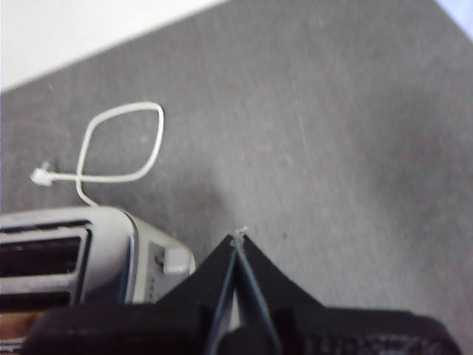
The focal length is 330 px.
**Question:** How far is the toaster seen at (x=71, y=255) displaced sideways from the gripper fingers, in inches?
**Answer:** Left: 6.7 inches

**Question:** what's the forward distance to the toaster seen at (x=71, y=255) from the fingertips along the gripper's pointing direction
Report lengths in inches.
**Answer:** 6.6 inches

